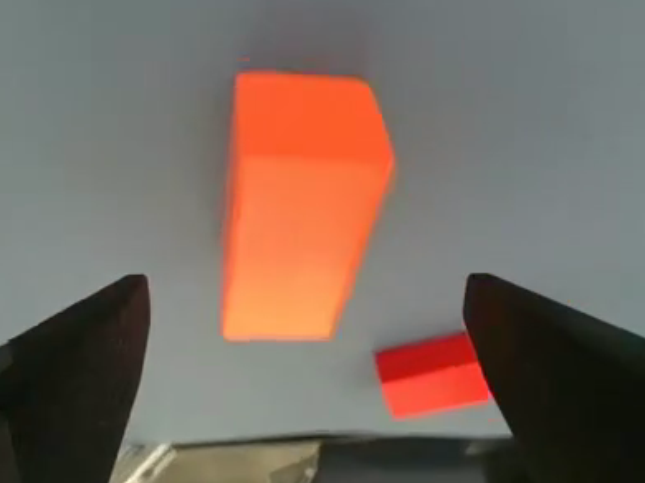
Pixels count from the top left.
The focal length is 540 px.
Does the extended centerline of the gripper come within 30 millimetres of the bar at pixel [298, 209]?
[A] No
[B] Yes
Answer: [B]
